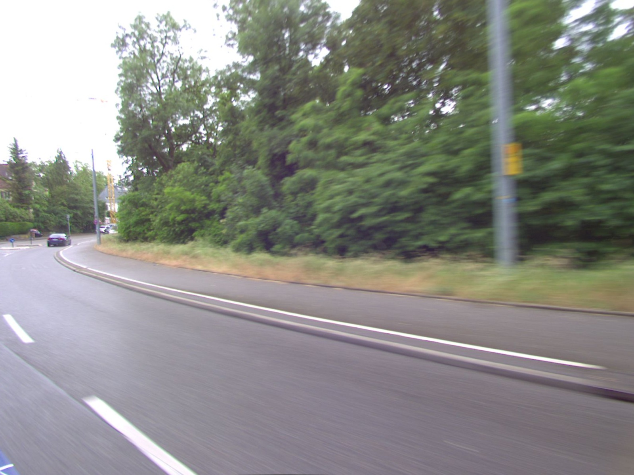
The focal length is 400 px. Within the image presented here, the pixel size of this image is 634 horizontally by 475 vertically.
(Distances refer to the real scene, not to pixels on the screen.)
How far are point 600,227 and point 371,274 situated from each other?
5.01 metres

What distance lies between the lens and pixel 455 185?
10.8 meters

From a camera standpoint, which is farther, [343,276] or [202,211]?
[202,211]

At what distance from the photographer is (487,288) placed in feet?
25.3

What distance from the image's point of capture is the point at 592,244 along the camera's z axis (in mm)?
8902

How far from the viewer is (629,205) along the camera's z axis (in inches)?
346

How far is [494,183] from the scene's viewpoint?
9.23 meters

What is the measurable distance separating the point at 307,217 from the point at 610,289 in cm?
1153

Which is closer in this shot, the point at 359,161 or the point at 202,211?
the point at 359,161

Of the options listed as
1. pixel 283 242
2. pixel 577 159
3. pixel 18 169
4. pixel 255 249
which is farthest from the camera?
pixel 18 169

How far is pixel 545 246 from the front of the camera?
9.58 metres

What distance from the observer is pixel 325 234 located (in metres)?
15.6

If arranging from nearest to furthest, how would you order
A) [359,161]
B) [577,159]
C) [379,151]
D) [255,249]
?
[577,159], [359,161], [379,151], [255,249]

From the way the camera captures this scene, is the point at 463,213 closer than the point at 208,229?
Yes

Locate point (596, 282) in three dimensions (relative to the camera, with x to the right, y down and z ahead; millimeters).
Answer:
(4624, 717, 6955)

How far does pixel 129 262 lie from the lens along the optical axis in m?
19.9

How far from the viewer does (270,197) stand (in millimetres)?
17211

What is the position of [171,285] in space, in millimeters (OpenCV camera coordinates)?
(-4303, 1386, 11385)

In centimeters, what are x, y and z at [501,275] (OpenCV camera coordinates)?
(344, 70, 769)

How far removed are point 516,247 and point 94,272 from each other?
1623 cm

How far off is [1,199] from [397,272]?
281ft

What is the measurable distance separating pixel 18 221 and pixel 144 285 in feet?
241

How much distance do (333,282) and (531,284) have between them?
4.31 metres
